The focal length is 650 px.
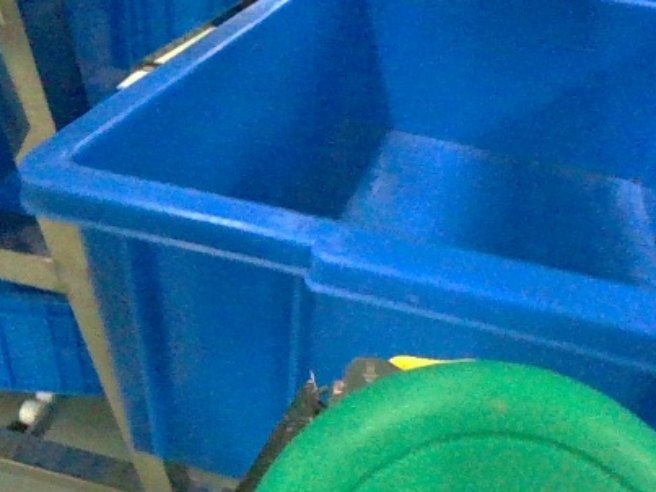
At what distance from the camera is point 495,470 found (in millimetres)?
74

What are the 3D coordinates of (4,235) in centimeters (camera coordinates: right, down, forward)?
(-24.3, -0.8, 50.0)

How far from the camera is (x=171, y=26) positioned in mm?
859

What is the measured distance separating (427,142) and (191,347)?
46.0 centimetres

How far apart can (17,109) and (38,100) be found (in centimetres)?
1.5

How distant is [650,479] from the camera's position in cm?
7.1

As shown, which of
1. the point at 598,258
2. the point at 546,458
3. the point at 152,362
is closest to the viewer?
the point at 546,458

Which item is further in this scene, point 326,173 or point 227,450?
point 326,173

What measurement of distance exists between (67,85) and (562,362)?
32.2 cm

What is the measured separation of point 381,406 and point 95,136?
0.721ft

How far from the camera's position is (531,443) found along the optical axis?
74mm

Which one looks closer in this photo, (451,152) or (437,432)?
(437,432)

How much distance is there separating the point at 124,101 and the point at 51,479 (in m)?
0.677

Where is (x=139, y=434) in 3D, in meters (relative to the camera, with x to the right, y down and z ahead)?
(-0.097, 0.097, 0.339)

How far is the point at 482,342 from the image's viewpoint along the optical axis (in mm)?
228

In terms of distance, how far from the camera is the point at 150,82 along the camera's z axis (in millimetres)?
317

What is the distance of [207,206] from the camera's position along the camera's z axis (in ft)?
0.746

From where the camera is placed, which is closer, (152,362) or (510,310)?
(510,310)

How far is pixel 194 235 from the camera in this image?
0.225 metres

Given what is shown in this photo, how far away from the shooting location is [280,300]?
24.2cm

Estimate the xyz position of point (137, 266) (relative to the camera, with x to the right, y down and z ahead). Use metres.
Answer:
(-0.072, 0.008, 0.251)

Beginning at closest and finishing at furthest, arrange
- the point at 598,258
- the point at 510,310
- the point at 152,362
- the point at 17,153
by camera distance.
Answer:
the point at 510,310 < the point at 152,362 < the point at 17,153 < the point at 598,258

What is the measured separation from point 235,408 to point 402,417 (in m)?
0.230
